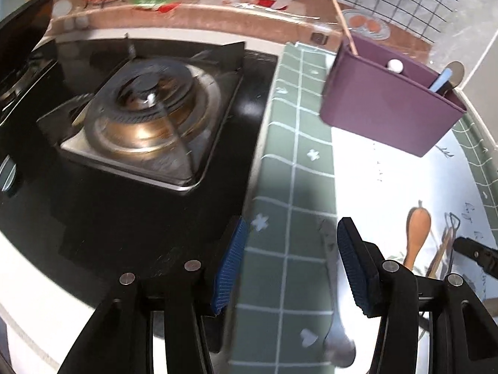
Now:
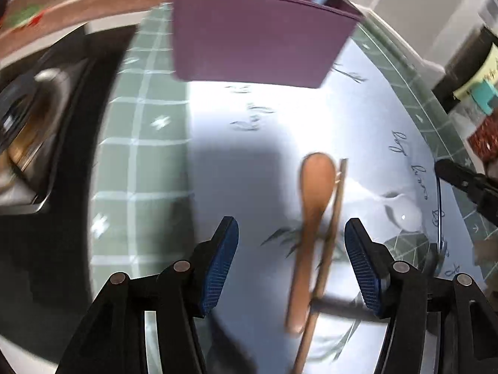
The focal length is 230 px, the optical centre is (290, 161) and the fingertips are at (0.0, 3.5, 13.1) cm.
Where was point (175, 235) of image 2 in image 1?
[319, 245]
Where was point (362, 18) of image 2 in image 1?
[466, 113]
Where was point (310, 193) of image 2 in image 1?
[413, 236]
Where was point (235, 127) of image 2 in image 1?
[367, 175]
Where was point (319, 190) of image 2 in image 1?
[418, 235]
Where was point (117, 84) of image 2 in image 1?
[274, 109]
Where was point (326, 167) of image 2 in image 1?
[426, 220]
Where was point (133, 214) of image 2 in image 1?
[289, 221]
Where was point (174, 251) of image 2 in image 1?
[316, 257]
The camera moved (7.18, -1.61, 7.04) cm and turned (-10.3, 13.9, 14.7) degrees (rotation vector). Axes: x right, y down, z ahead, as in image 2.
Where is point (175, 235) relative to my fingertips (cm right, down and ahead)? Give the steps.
Match in image 1: (319, 245)
Lens distortion: too large to triangulate
Depth: about 13.9 cm
Right of the camera: about -8.0 cm
Down from the camera: about 5.1 cm
Offset = (right, down, depth) - fingertips = (-8.0, 5.1, 13.9) - (0.0, 3.5, 13.1) = (-8.0, 1.6, 0.8) cm
Would the fingertips close on that exact spot? no
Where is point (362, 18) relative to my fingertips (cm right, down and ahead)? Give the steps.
Match in image 1: (466, 113)
Lens distortion: noticeable, but triangulation still works here
Without the rotation = (466, 113) rotated by (10.3, -13.9, -14.7) degrees = (378, 43)
Parallax in y = 43 - 18 = 25 px
Pixels from centre = 43 - 161 = -118 px
Depth = (focal length * move down - pixels from centre * move ahead) / parallax = (230 * (-1.61) - (-118) * 7.04) / 25 = (-370.3 - (-830.72)) / 25 = 460.42 / 25 = 18.4 cm
Right of the camera: about 7.0 cm
Down from the camera: about -13.8 cm
Offset = (right, down, depth) - fingertips = (7.0, -13.8, 18.4) - (0.0, 3.5, 13.1) = (7.0, -17.3, 5.3) cm
Would the fingertips close on that exact spot? no
